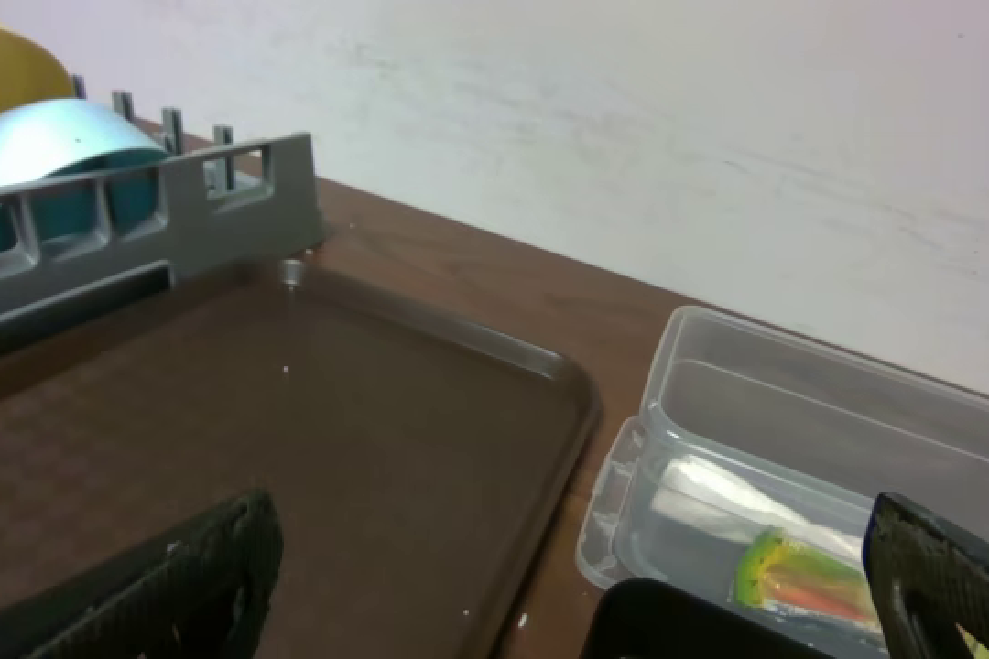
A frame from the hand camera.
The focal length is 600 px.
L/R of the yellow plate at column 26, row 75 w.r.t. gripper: left
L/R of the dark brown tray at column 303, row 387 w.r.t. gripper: left
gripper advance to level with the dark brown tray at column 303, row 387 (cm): 24.3
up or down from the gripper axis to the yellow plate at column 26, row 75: up
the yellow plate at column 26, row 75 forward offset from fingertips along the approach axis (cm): 28.8
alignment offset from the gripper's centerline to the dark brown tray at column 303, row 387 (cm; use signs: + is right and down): (-16.2, 11.4)
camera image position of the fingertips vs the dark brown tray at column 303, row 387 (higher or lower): lower
